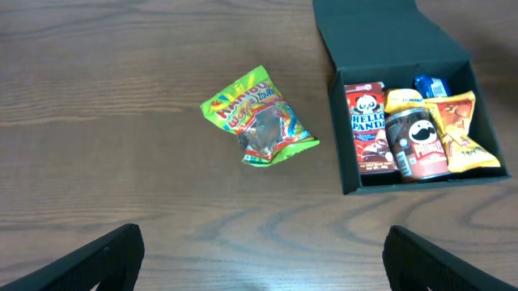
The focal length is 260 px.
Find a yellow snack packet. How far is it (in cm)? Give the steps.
Location: (452, 108)
Endpoints: (449, 97), (474, 168)
Span in pixels = √((474 − 449)² + (168 − 97)²) = 75 px
Actual span ≈ 10.7 cm
Distance = focal length × actual span / span in pixels = 260 × 10.7 / 75 = 37.1 cm
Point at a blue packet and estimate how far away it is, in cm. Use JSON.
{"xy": [432, 87], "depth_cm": 41.1}
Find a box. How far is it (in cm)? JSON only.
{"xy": [387, 45], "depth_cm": 42.5}
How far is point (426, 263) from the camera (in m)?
0.07
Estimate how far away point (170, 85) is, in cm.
50.0
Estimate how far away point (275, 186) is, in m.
0.43
